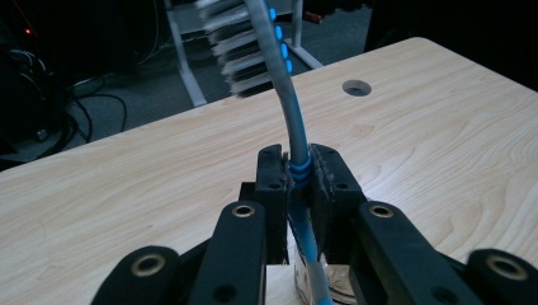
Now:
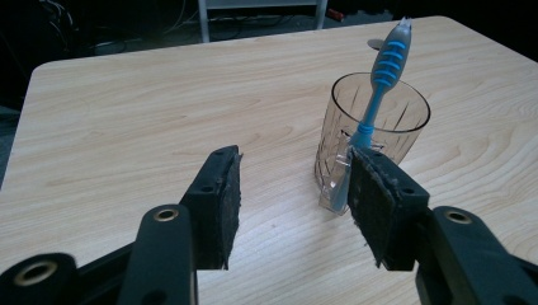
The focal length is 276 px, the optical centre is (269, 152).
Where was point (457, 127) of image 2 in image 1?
[447, 191]
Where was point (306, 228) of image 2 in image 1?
out of view
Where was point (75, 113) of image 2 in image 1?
[30, 242]
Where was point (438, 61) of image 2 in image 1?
[419, 100]
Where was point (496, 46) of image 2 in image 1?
[478, 69]
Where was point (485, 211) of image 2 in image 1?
out of view
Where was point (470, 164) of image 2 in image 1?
[465, 243]
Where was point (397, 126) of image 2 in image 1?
hidden
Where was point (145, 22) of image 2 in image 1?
[119, 56]
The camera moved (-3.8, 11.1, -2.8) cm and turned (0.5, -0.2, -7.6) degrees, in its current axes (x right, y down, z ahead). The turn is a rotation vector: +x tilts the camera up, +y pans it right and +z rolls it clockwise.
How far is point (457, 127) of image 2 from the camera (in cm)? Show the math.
In image 1: (447, 191)
Lens distortion: small
With the camera's turn undone = (447, 191) rotated by (-0.5, 0.2, 7.6) degrees = (442, 217)
Disparity in y = 217 - 127 = 90 px
Pixels from centre = 217 - 152 = 65 px
Depth = (focal length · move down - pixels from centre · move ahead) / disparity = (276 · 11.1 - 65 · (-2.8)) / 90 = (3063.6 - (-182)) / 90 = 3245.6 / 90 = 36.1 cm
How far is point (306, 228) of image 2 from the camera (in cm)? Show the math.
In image 1: out of view, so can't triangulate
Estimated depth ≈ 24.9 cm
